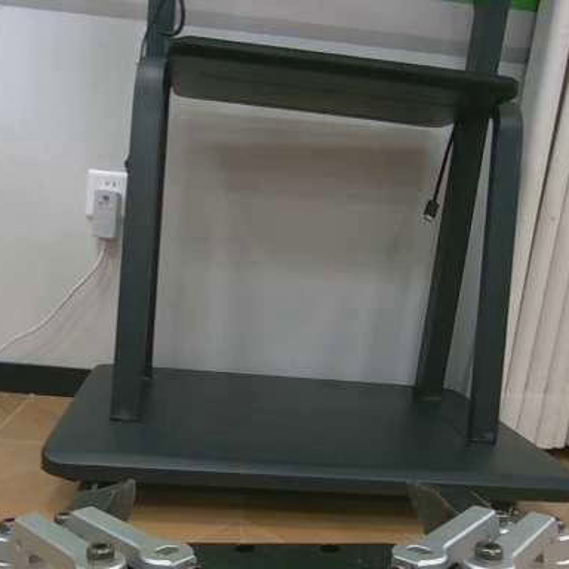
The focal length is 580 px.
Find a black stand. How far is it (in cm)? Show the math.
Location: (148, 423)
Edges: (311, 52), (311, 488)
Size in pixels = 488 − 52 = 436 px
Actual size ≈ 55.2 cm
Depth = focal length × actual size ÷ size in pixels = 580 × 55.2 ÷ 436 = 73.4 cm
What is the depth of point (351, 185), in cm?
107.4
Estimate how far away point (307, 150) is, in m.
1.055
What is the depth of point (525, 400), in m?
1.015
